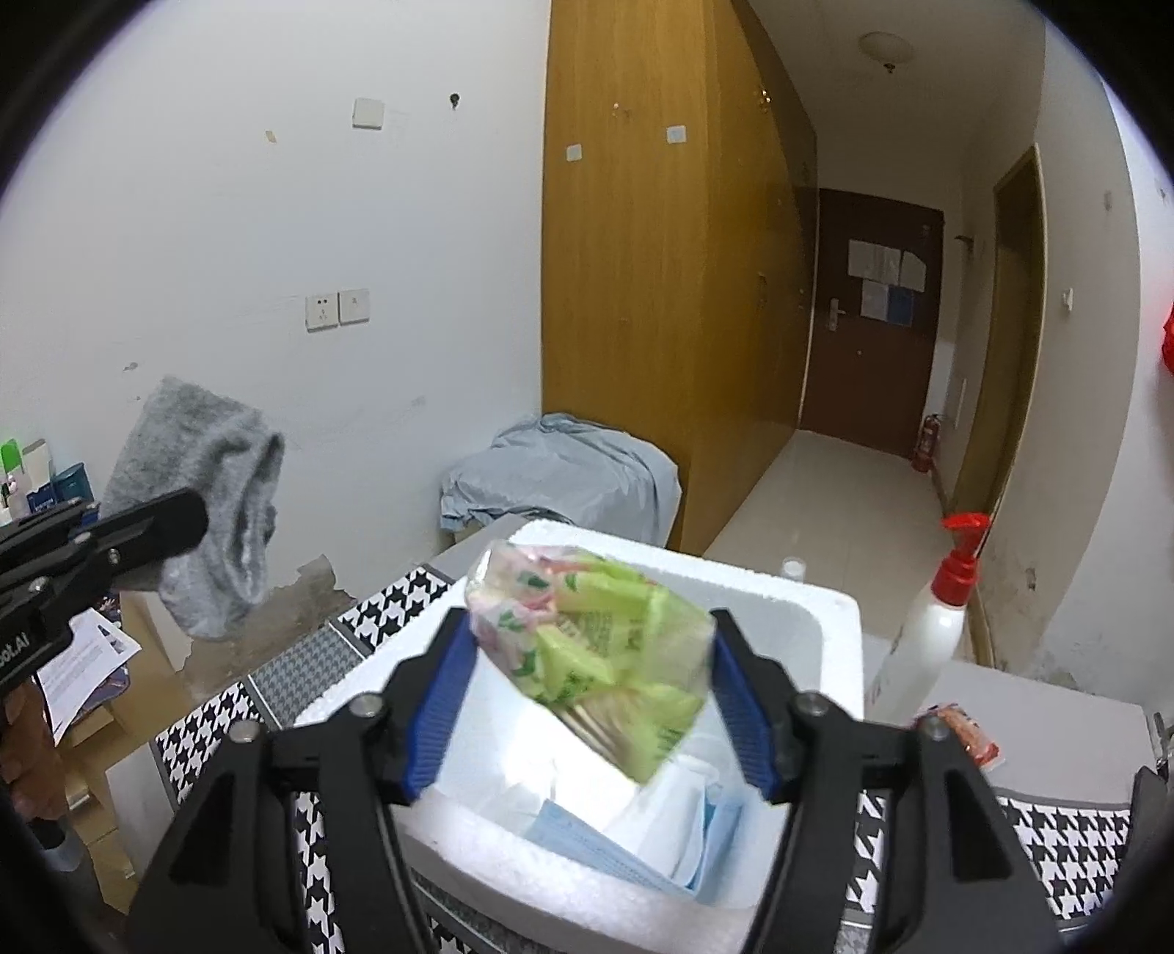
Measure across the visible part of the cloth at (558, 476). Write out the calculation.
Physical size ≈ 68.2 cm
Endpoints: (452, 469), (679, 484)
Apparent size = √((679 - 452)² + (484 - 469)²) = 227 px
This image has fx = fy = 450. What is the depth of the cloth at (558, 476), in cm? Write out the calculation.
Distance from the camera = focal length × physical size / apparent size = 450 × 68.2 / 227 = 135.2 cm
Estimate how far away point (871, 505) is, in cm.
221.5
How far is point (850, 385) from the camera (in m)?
3.035
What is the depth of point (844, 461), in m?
2.821
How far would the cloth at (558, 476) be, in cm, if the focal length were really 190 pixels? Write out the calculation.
Distance from the camera = focal length × physical size / apparent size = 190 × 68.2 / 227 = 57.1 cm
